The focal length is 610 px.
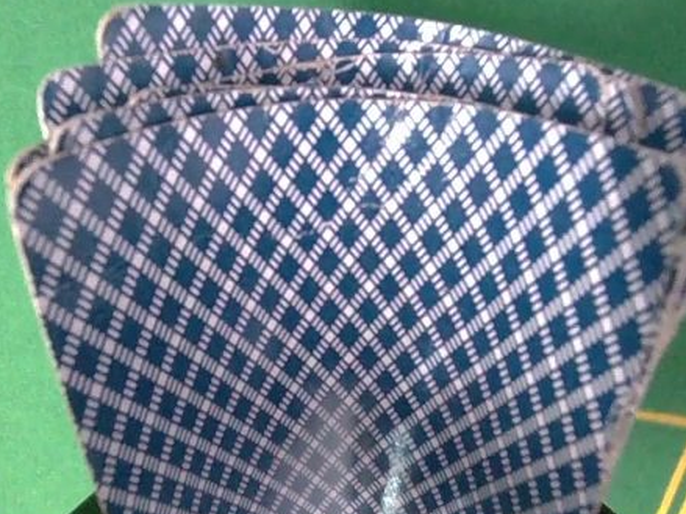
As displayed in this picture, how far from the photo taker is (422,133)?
0.049 meters

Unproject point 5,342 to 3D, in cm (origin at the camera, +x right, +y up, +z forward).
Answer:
(-6.3, -1.6, 11.3)

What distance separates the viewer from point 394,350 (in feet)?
0.195

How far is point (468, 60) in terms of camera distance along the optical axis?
2.00 inches

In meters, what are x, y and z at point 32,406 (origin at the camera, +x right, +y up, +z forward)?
(-0.061, -0.029, 0.119)

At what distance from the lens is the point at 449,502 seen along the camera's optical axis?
0.066m

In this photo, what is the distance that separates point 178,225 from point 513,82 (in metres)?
0.031

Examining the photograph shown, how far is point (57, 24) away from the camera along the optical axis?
0.286 ft

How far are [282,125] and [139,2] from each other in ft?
0.162

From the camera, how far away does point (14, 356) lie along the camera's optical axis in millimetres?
114

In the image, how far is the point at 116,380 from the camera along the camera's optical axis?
0.178ft

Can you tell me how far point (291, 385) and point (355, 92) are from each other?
0.030 meters

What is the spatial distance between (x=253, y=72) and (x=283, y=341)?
2.6 centimetres

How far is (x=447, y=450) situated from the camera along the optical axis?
0.206 feet

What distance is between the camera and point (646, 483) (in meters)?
0.111

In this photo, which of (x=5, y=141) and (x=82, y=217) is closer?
(x=82, y=217)

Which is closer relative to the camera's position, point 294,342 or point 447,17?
point 294,342

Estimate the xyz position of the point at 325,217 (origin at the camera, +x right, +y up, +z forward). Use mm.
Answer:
(-2, 3, 54)

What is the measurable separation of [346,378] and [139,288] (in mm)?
22

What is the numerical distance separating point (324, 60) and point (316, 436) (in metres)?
0.038

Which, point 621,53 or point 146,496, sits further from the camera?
point 621,53
